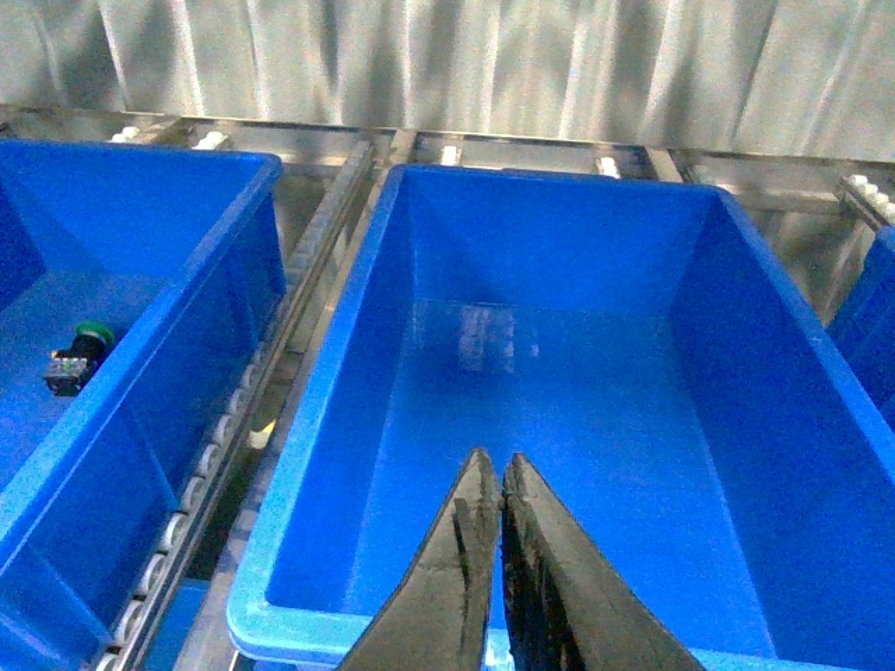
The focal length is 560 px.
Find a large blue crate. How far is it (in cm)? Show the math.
Position in the image: (315, 448)
Opposite edges: (295, 416), (884, 420)
Apparent span = √((884 - 295)² + (420 - 416)²) = 589 px
Actual span ≈ 35.9 cm
Depth = focal length · actual span / apparent span = 560 · 35.9 / 589 = 34.1 cm
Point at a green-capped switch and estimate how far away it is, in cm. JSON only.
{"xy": [77, 355], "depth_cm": 55.3}
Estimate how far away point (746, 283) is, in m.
0.511
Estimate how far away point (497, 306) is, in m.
0.710
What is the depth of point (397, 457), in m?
0.527
